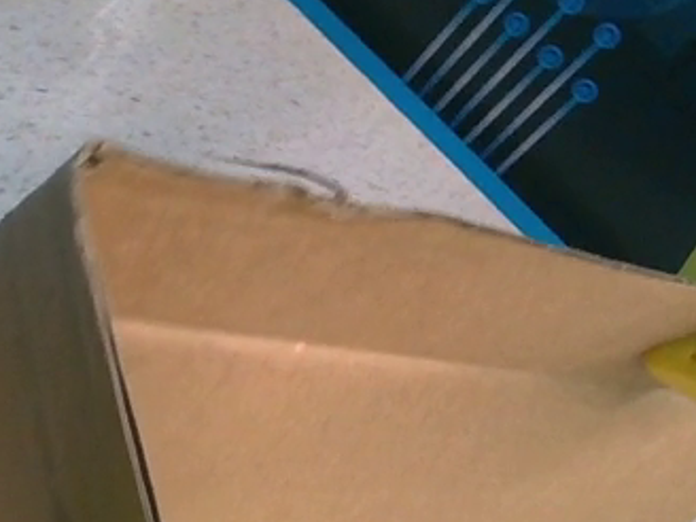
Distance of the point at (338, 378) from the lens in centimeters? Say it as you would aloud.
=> fifteen centimetres
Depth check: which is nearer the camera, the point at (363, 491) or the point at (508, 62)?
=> the point at (363, 491)
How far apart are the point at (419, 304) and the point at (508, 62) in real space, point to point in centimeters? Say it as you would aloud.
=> fifty-eight centimetres
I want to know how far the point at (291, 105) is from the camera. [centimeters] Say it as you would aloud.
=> fifty-six centimetres
